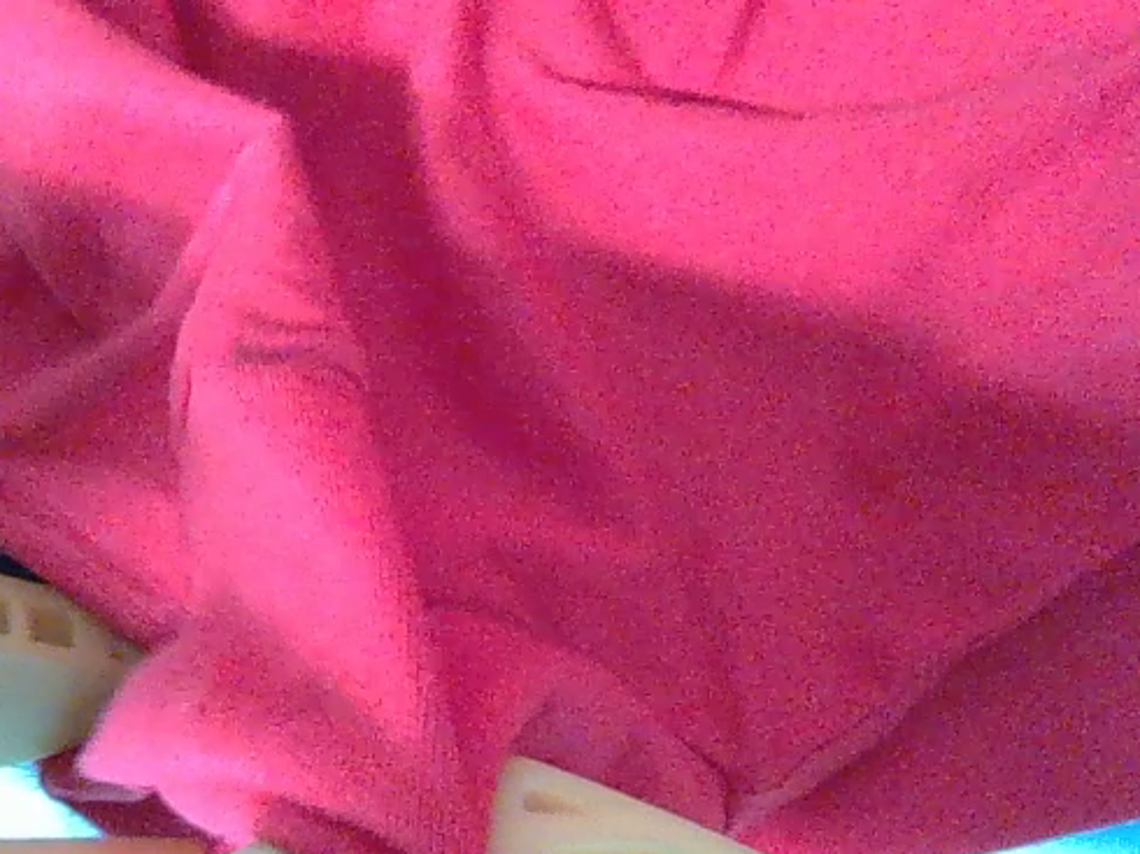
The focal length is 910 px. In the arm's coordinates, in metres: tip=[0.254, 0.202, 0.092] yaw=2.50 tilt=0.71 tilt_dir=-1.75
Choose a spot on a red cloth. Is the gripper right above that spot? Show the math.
Red cloth: pixel (606, 338)
Going straight down, the gripper lands at: (591, 739)
Gap right in the picture ≈ 0.003 m
Gap up in the picture ≈ 0.068 m
Picture right, in the arm's axes = (cos(yaw), sin(yaw)) = (cos(2.50), sin(2.50)) = (-0.801, 0.598)
Picture up, in the arm's axes = (-sin(yaw), cos(yaw)) = (-0.598, -0.801)
Move = gap right × picture right + gap up × picture up = 0.003 × (-0.801, 0.598) + 0.068 × (-0.598, -0.801) = (-0.043, -0.053) m
Target = tip + move = (0.254, 0.202) + (-0.043, -0.053) = (0.211, 0.149) m
Length of the move = √((-0.043)² + (-0.053)²) = 0.068 m
Lined up (within 0.02 m)? 0.068 ≥ 0.02, so no
